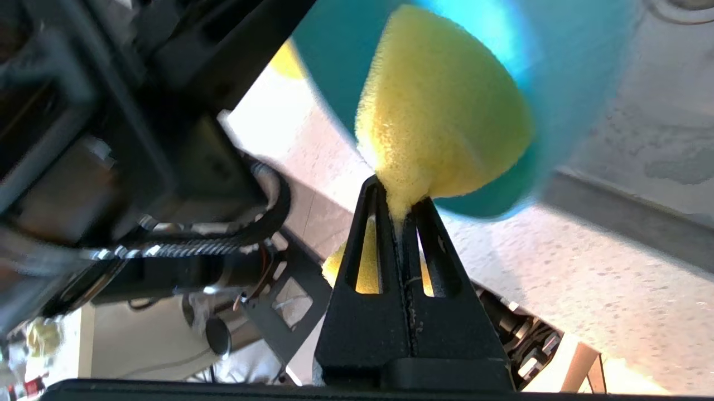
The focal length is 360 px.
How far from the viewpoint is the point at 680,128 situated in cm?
42.9

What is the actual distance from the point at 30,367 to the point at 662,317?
1.881 meters

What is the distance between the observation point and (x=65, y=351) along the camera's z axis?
126.3 centimetres

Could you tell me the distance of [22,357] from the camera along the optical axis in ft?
4.756

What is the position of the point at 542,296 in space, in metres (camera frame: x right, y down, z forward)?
(0.181, 0.089, 0.339)

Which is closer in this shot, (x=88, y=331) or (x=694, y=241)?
(x=694, y=241)

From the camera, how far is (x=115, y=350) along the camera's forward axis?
174.3 cm

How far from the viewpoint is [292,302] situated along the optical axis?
0.542m

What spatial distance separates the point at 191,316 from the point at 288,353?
1.664 m

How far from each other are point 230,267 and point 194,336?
1690 millimetres

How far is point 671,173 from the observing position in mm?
438

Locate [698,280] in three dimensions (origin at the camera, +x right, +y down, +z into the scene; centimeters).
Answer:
(26.9, 6.0, 27.2)

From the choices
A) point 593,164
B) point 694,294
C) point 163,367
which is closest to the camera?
point 694,294

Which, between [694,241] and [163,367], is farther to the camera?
[163,367]

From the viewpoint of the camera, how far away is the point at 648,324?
29.4cm

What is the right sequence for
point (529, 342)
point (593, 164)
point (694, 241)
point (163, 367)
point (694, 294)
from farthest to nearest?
point (163, 367) → point (529, 342) → point (593, 164) → point (694, 241) → point (694, 294)

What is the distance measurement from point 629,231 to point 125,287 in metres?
0.507

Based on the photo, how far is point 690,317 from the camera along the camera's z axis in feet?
0.910

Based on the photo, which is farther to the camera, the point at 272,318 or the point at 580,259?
the point at 272,318

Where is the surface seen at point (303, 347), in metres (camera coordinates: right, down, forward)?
(-0.073, 0.207, 0.513)

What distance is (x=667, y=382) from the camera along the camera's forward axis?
0.291m

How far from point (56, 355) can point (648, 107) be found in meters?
1.832

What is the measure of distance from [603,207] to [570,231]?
0.127 m
